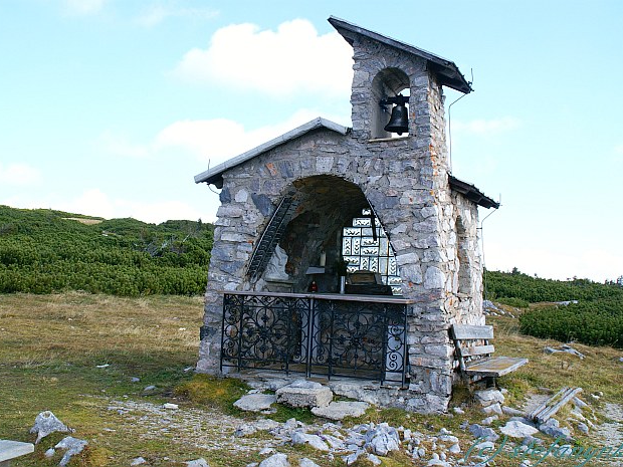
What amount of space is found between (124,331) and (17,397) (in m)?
6.39

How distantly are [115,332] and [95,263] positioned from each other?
905 cm

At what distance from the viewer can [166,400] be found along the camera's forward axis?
7879 mm

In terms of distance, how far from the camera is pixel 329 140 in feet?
27.7

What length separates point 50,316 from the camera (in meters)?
15.1

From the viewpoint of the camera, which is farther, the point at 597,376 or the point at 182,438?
the point at 597,376

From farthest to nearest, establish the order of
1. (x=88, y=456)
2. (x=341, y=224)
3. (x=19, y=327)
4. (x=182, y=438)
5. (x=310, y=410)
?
(x=19, y=327) > (x=341, y=224) > (x=310, y=410) > (x=182, y=438) > (x=88, y=456)

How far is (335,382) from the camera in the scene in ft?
26.4

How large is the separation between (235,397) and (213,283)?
1.74m

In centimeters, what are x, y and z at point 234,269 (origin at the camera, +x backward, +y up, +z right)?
(-879, -51, -109)

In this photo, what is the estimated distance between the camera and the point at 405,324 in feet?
25.3

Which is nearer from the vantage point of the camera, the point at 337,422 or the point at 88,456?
the point at 88,456

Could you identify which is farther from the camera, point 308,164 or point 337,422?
point 308,164

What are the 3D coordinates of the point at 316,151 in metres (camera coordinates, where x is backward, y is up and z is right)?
(-8.48, 1.13, 0.06)

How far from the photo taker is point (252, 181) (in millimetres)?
8837

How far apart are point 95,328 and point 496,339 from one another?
9424 mm

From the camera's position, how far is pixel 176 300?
19.5 metres

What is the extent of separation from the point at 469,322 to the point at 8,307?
38.9ft

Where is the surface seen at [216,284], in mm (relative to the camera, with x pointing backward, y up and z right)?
(-8854, -734, -1360)

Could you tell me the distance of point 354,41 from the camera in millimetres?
8592

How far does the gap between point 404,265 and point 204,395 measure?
3067mm

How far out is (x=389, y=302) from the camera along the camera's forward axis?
7.68 m

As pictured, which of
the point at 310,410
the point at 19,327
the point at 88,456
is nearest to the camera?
the point at 88,456
